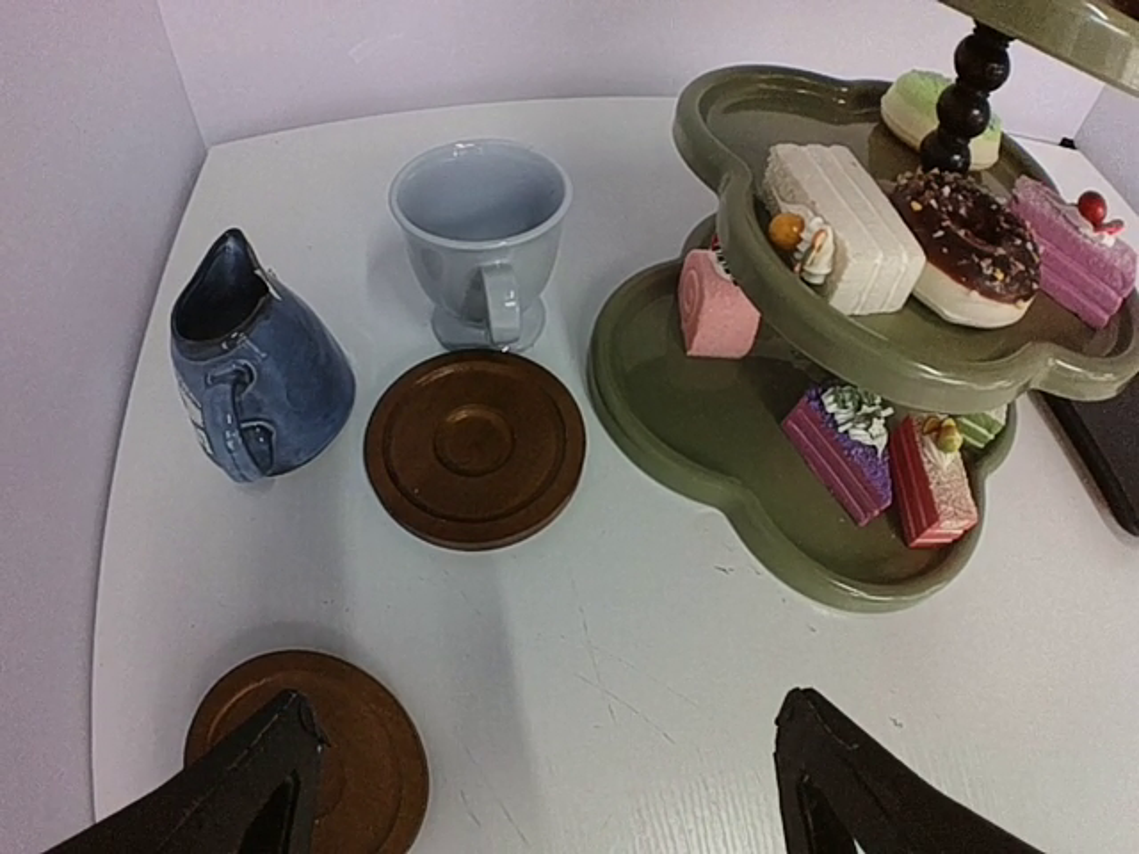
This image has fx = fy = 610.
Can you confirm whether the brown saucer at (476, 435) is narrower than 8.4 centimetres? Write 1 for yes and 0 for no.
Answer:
0
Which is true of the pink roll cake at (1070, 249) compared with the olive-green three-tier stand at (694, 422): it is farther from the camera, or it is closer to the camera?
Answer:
closer
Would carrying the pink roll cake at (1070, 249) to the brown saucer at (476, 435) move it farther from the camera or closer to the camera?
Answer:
farther
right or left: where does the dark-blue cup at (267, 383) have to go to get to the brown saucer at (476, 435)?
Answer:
right
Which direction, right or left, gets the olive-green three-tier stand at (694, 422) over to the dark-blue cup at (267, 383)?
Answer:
left
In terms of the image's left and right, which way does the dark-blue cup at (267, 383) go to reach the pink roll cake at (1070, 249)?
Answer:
right
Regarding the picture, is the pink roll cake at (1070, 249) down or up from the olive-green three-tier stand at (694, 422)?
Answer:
up
